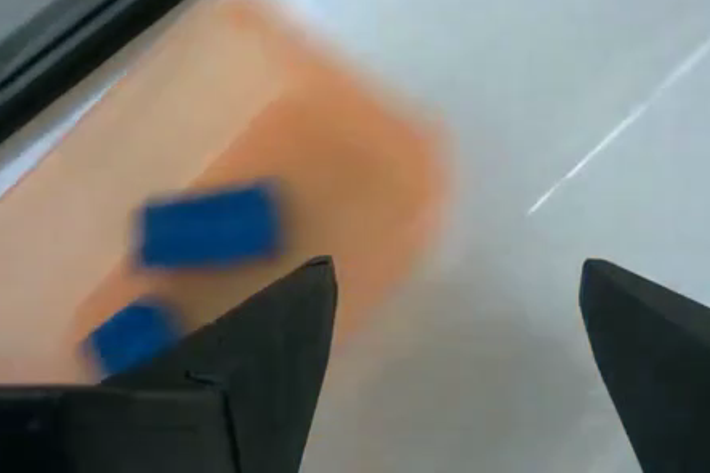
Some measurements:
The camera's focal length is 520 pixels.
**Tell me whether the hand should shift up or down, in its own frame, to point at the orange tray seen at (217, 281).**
down

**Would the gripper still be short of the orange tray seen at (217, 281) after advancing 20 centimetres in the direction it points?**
no

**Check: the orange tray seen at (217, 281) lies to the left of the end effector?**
yes

